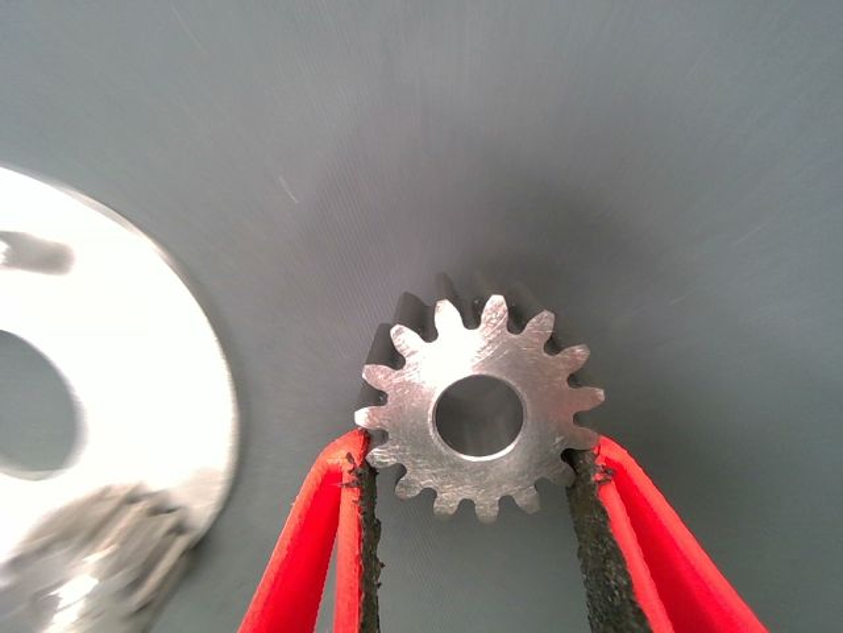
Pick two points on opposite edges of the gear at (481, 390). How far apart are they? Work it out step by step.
True size ~ 3.5 cm
Edges: (464, 498), (497, 294)
Size in the image = sqrt((497 - 464)**2 + (498 - 294)**2) = 207 px
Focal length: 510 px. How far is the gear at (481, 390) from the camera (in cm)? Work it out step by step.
Depth = focal length * true size / size in the image = 510 * 3.5 / 207 = 8.6 cm
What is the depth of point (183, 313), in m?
0.14
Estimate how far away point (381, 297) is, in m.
0.15
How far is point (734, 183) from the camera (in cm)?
13.7
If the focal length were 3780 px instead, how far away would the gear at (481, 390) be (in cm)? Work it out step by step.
Depth = focal length * true size / size in the image = 3780 * 3.5 / 207 = 63.9 cm
